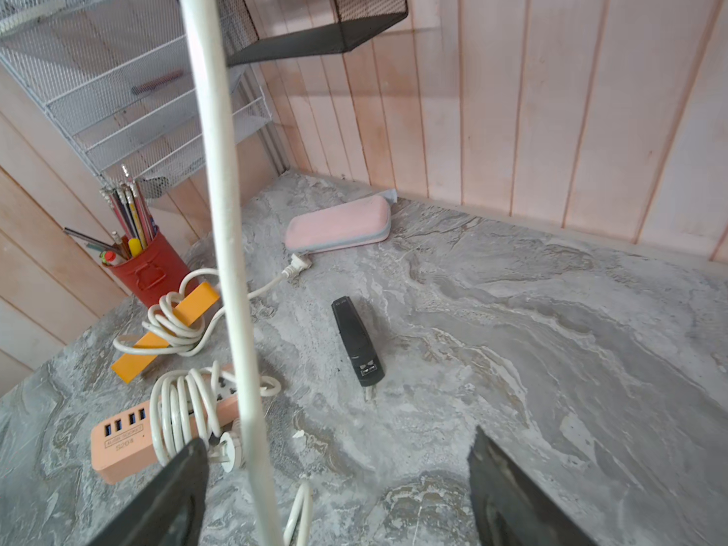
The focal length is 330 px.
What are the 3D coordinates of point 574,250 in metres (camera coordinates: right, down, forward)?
(0.251, -0.026, 0.413)

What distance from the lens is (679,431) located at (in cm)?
27.4

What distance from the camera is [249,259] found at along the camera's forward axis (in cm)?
58.3

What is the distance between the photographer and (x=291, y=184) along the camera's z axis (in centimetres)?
73.6

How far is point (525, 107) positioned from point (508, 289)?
20.9 centimetres

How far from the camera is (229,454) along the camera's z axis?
32.3 cm

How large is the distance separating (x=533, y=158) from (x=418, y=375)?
30.2 cm

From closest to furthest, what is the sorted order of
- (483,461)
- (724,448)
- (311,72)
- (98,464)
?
1. (483,461)
2. (724,448)
3. (98,464)
4. (311,72)

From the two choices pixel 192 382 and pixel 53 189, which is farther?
pixel 53 189

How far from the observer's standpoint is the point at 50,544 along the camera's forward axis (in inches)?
13.08

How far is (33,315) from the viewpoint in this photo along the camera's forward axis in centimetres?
56.2

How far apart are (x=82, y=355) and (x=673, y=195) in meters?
0.848

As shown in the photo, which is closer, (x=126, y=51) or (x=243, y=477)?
(x=243, y=477)

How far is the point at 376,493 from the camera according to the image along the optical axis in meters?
0.295

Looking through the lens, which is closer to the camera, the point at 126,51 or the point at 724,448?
the point at 724,448

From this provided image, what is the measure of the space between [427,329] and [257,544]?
25.6 cm

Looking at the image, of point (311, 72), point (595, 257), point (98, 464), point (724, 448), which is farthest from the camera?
point (311, 72)

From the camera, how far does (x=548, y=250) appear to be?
423mm

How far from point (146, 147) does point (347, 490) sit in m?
0.635

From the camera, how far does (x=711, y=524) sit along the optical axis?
9.37 inches

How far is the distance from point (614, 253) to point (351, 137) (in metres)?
0.448

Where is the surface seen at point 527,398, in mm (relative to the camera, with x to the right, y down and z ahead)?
(149, 108, 317)

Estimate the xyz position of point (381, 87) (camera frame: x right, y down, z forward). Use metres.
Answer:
(0.026, -0.275, 0.523)
